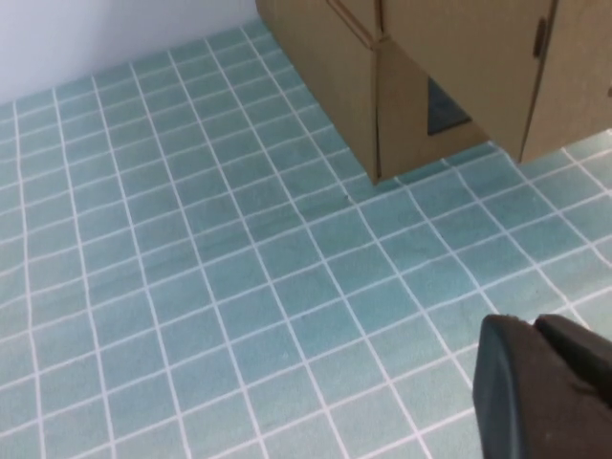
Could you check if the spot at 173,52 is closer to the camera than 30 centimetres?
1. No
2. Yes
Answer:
1
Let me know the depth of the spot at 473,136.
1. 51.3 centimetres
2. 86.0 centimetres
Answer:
1
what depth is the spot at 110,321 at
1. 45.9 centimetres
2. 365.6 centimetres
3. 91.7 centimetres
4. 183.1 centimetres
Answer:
1
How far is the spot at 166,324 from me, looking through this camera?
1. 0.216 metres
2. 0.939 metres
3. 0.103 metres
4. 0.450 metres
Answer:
4
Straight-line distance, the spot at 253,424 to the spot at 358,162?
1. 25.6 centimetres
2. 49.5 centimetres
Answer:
1
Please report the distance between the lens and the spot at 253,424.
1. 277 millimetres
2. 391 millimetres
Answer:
2
